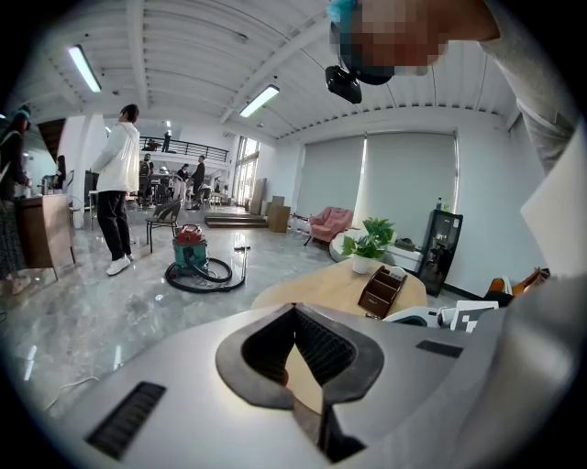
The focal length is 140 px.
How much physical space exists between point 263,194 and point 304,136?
226.5 cm

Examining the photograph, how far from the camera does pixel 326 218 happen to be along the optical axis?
2.89 m

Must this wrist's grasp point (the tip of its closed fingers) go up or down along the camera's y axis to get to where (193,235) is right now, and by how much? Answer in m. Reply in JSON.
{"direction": "up", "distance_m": 0.061}

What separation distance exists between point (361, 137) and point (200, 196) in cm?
431.8

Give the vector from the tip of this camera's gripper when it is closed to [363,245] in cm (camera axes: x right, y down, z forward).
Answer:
(35.0, -1.2, 53.4)

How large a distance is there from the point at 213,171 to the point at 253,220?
281.1 centimetres

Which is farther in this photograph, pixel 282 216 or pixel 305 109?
pixel 282 216

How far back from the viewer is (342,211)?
9.177ft

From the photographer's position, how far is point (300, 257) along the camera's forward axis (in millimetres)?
2089

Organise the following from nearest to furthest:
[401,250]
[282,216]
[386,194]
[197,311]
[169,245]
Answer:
[197,311], [169,245], [401,250], [386,194], [282,216]

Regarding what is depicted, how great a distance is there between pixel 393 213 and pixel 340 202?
3.721 ft

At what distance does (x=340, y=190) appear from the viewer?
2913 millimetres

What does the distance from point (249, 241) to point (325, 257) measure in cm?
135.9

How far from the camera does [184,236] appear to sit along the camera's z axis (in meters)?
1.01

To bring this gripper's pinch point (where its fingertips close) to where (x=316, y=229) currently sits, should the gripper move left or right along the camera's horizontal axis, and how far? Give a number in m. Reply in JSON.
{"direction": "right", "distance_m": 0.456}

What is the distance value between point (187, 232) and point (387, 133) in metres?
3.55

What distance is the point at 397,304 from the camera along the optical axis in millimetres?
436

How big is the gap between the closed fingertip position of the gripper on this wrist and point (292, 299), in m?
0.34

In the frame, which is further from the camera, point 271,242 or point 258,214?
point 258,214

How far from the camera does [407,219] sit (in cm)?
198.9

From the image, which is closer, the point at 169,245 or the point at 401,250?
the point at 169,245

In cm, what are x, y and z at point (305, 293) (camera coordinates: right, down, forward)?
(5.0, 19.8, 46.2)

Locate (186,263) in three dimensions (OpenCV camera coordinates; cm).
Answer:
(-78.2, 19.9, 88.5)

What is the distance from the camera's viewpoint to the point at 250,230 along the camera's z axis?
3319 mm

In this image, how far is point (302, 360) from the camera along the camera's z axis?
221 mm

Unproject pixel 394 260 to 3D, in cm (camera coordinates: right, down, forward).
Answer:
(175.1, 40.7, 202.6)

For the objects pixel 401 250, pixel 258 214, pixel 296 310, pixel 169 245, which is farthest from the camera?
pixel 258 214
